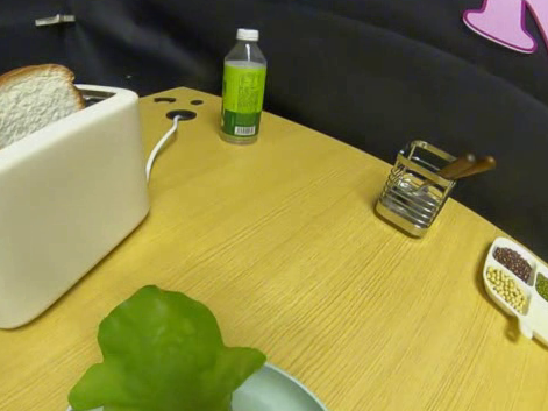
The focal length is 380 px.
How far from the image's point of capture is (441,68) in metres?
0.527

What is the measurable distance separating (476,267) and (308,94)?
1.459 feet

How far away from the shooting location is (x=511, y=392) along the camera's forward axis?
272mm

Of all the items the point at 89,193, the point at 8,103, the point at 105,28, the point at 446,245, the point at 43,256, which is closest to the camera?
the point at 8,103

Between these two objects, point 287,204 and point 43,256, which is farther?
point 287,204

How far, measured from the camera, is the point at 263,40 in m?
0.674

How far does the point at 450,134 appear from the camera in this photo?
0.571 meters

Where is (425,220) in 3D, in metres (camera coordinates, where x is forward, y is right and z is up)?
(0.429, 0.179, -0.010)

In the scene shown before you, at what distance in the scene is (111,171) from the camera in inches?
11.43

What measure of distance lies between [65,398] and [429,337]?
31.4 cm

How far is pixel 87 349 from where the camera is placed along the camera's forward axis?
0.245 m

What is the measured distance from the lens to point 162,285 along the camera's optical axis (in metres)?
0.314

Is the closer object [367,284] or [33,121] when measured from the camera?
[33,121]

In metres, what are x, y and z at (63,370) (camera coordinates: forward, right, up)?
(0.224, -0.154, -0.135)

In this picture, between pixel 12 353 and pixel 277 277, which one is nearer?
pixel 12 353

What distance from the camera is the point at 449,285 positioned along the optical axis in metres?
0.378

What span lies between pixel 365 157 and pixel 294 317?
37.7cm

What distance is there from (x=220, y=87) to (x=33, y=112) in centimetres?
60.2

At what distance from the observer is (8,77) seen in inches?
8.00

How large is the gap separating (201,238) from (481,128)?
0.477 meters

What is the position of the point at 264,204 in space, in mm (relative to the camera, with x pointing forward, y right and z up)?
(445, -10, 2)

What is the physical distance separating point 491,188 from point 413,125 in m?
0.169

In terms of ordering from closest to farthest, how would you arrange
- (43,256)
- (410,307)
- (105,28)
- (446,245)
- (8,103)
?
(8,103) < (43,256) < (410,307) < (446,245) < (105,28)
